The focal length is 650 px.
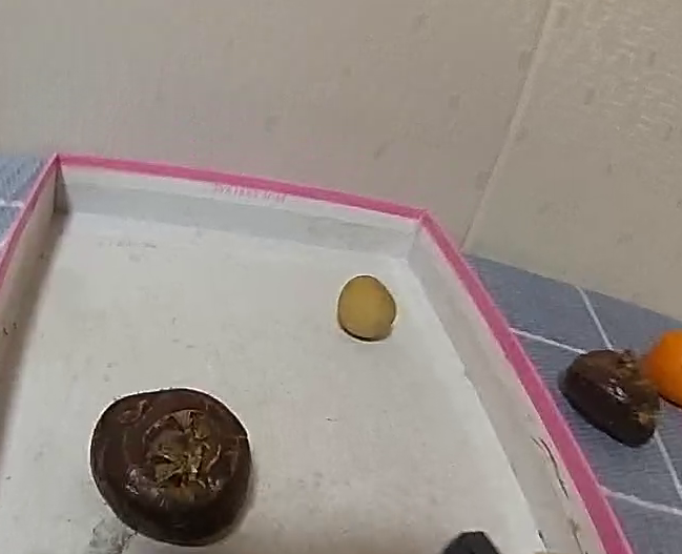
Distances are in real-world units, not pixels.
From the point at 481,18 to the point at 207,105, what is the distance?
0.512 ft

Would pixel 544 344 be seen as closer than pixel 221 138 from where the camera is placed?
Yes

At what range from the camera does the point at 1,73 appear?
313 millimetres

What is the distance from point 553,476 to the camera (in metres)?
0.202

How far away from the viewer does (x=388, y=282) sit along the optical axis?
310 millimetres

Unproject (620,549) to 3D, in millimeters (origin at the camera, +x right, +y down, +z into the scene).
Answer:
(86, 75, 166)

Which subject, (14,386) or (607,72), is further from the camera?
(607,72)

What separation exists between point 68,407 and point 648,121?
349mm

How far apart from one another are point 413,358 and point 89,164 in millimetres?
168

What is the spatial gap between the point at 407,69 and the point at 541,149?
9.2cm

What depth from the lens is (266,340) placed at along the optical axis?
0.244m

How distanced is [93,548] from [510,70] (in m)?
0.310

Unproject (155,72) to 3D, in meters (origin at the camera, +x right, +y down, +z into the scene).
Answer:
(-0.095, -0.112, 0.325)

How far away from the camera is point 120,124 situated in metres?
0.337

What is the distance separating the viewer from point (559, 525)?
19.2 cm

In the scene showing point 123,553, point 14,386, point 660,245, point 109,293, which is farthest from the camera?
point 660,245

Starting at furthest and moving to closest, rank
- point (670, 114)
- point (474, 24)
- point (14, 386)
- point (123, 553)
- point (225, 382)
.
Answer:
point (670, 114) > point (474, 24) > point (225, 382) > point (14, 386) > point (123, 553)

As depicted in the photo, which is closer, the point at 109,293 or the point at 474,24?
the point at 109,293

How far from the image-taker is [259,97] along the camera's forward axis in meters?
0.337

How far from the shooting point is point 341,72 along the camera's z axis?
13.13 inches

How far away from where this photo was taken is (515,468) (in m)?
0.222

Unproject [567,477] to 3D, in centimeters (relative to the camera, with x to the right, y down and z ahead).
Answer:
(7.6, 6.2, 19.5)

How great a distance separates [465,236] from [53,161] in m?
0.238
